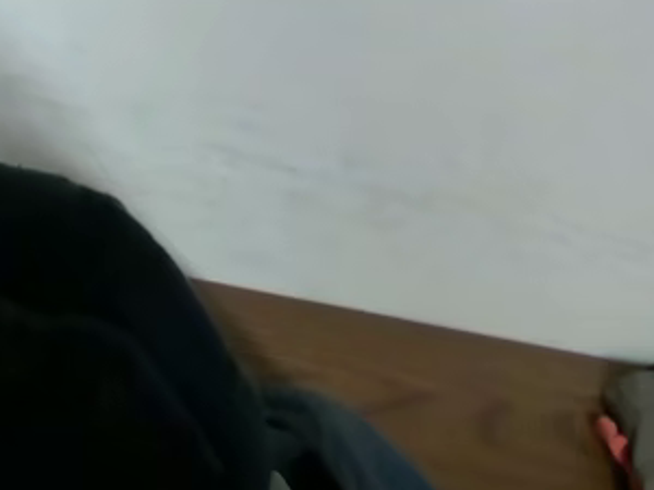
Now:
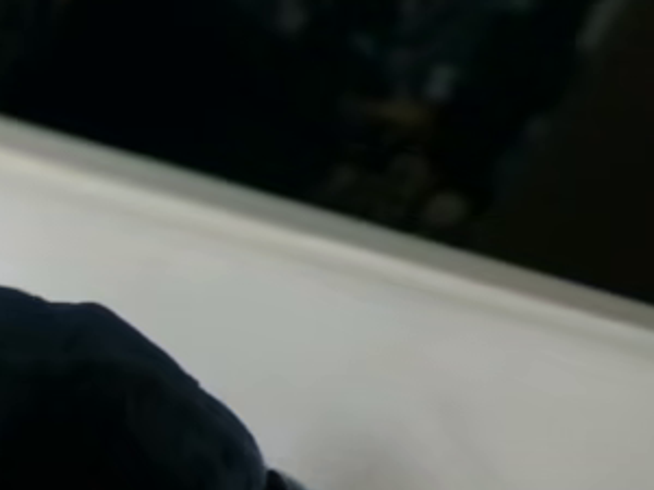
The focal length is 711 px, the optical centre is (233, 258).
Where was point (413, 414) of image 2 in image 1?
[621, 152]
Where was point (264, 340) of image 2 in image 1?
[447, 11]
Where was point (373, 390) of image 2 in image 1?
[582, 111]
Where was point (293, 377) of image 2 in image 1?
[471, 78]
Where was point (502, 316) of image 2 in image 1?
out of view
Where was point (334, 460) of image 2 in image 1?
[486, 203]
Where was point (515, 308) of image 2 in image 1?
out of view
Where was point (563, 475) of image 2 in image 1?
out of view
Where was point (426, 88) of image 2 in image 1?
out of view
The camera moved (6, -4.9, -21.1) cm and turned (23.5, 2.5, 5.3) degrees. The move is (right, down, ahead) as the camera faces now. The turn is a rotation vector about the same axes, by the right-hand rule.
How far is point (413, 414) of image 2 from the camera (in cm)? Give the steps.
In image 1: (621, 152)
Lens distortion: small
Without the rotation = (621, 152) rotated by (-23.5, -2.5, -5.3) degrees = (589, 413)
Disparity in x = 589 - 413 = 176 px
Pixels from centre = 589 - 233 = 356 px
Depth = (focal length * move right - pixels from centre * move ahead) / disparity = (711 * 6 - 356 * (-21.1)) / 176 = (4266 - (-7511.6)) / 176 = 11777.6 / 176 = 66.9 cm
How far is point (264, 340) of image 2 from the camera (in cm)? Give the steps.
In image 1: (447, 11)
Lens distortion: small
Without the rotation = (447, 11) rotated by (-23.5, -2.5, -5.3) degrees = (393, 297)
Disparity in x = 393 - 264 = 129 px
Pixels from centre = 393 - 233 = 160 px
Depth = (focal length * move right - pixels from centre * move ahead) / disparity = (711 * 6 - 160 * (-21.1)) / 129 = (4266 - (-3376)) / 129 = 7642 / 129 = 59.2 cm
